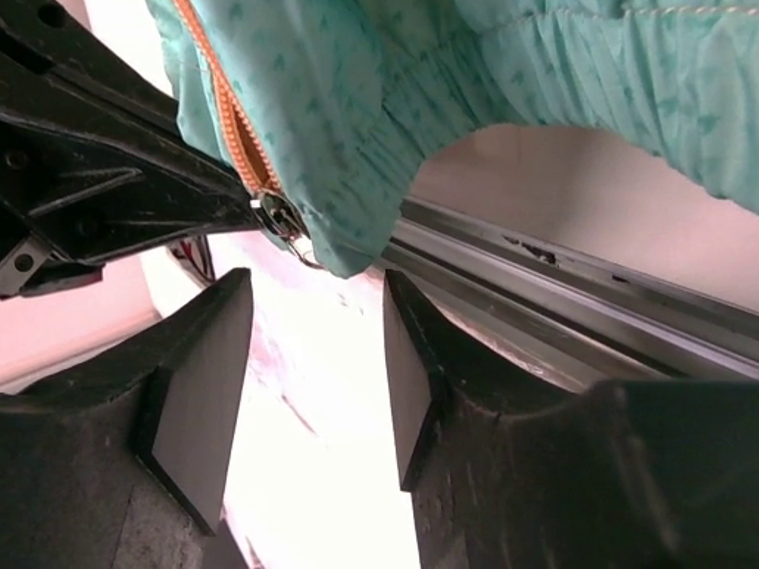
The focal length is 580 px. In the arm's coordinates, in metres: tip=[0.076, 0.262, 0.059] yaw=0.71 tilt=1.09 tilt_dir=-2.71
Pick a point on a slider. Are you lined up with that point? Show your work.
Slider: pixel (278, 215)
Spot straight below the gripper: (450, 237)
Gap right in the image ~ 0.002 m
Gap up in the image ~ 0.026 m
Image right, in the arm's axes = (cos(yaw), sin(yaw)) = (cos(0.71), sin(0.71)) = (0.758, 0.652)
Image up, in the arm's axes = (-sin(yaw), cos(yaw)) = (-0.652, 0.758)
Move = gap right * image right + gap up * image up = 0.002 * (0.758, 0.652) + 0.026 * (-0.652, 0.758) = (-0.015, 0.021) m
New position = tip + move = (0.076, 0.262) + (-0.015, 0.021) = (0.061, 0.283) m
Length of the move = sqrt((-0.015)**2 + 0.021**2) = 0.026 m
Lined up (within 0.02 m)? 0.026 >= 0.02, so no
